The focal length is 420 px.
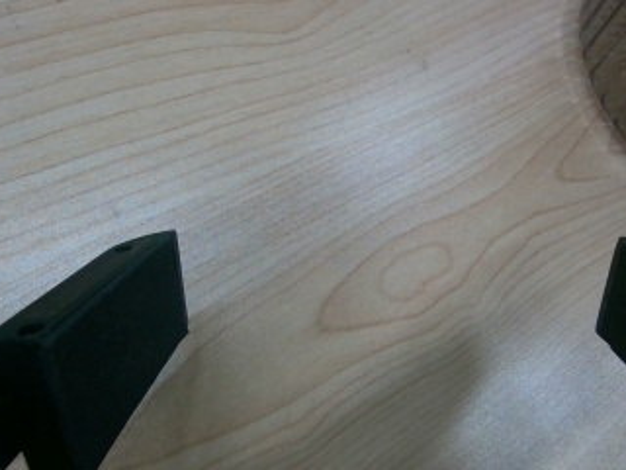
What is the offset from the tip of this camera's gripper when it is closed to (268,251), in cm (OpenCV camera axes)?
(-3.2, -0.2, 0.6)

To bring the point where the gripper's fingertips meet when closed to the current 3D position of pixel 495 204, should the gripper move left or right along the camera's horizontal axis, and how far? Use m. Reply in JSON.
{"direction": "right", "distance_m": 0.038}

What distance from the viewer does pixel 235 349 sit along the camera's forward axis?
0.349ft

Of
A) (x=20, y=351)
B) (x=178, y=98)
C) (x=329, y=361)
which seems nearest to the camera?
(x=20, y=351)

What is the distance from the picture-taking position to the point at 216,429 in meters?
0.099

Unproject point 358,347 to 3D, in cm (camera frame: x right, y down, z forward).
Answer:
(1.2, 2.9, 10.9)

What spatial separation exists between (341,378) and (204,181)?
66mm

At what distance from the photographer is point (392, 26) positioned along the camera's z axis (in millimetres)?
156

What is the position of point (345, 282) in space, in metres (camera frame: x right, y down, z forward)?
(0.009, 0.013, 0.116)

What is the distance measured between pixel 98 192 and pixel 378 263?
78mm

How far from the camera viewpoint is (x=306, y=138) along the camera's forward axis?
133 millimetres

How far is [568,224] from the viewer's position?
0.428 feet

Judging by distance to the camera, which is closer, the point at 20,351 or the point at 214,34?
the point at 20,351

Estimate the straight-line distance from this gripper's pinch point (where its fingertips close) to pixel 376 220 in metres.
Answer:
0.017

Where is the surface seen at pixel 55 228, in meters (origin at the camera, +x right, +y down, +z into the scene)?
(-0.065, -0.002, 0.114)

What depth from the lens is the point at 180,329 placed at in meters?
0.089

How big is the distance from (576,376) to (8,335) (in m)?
0.126

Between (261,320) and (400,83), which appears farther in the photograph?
(400,83)

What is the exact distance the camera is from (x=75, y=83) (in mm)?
131

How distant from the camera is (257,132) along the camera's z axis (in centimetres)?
13.2

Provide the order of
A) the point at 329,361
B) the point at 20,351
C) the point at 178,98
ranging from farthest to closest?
the point at 178,98
the point at 329,361
the point at 20,351

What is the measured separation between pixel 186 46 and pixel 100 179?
0.176 feet

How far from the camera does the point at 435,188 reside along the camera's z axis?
130 mm

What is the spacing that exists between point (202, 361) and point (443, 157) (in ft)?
0.308

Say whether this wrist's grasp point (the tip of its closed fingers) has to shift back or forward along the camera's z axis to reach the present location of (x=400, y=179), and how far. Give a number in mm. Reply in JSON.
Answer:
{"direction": "forward", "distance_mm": 19}

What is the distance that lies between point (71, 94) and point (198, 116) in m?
0.036

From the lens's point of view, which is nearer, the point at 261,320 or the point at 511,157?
the point at 261,320
